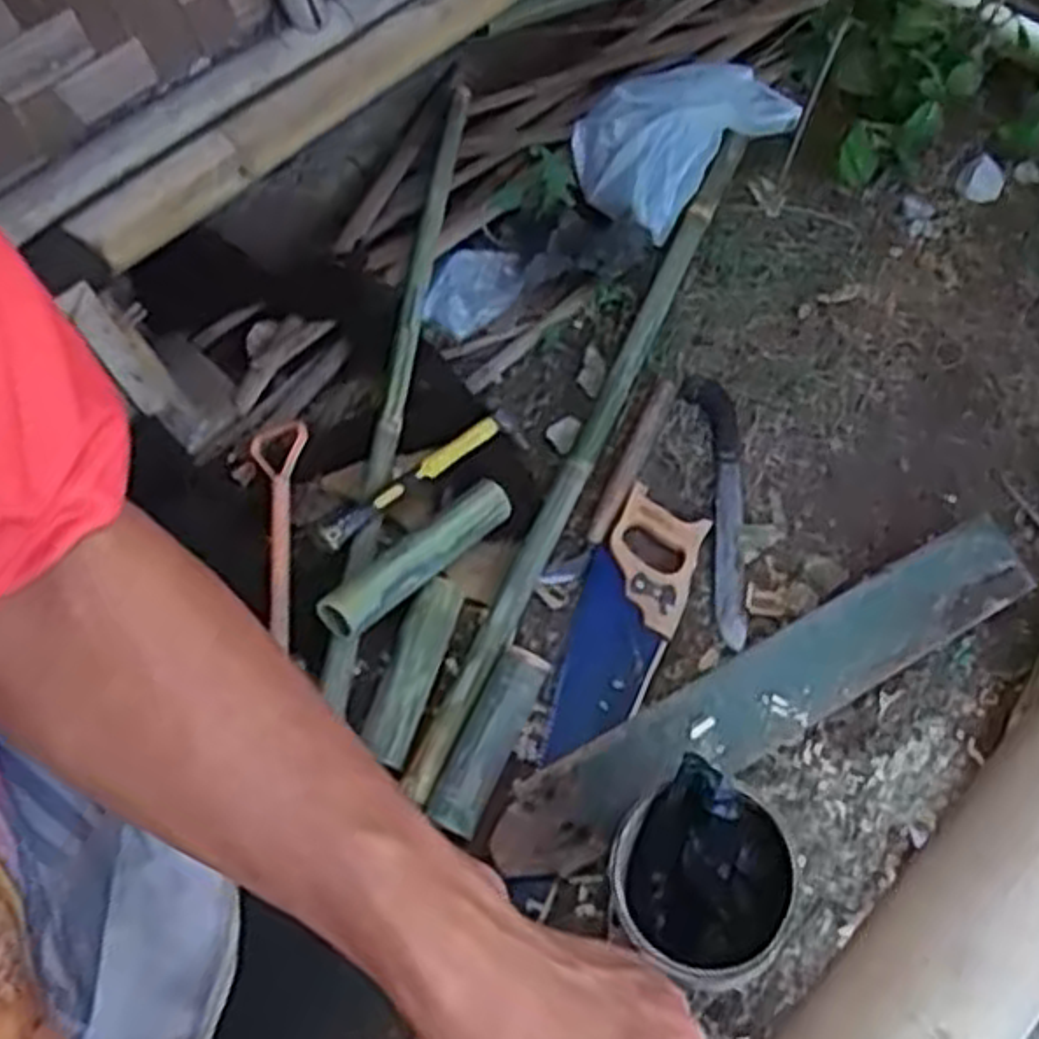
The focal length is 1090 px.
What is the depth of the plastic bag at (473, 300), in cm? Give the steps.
Edge pixels: (426, 294), (520, 294)
Real size ≈ 14.4 cm
Apparent size = 520 − 426 = 94 px
Distance = focal length × real size / apparent size = 1090 × 14.4 / 94 = 167.0 cm
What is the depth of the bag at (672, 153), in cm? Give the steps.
Edge pixels: (592, 207), (751, 67)
Real size ≈ 33.6 cm
Apparent size = √((751 − 592)² + (207 − 67)²) = 212 px
Distance = focal length × real size / apparent size = 1090 × 33.6 / 212 = 172.8 cm
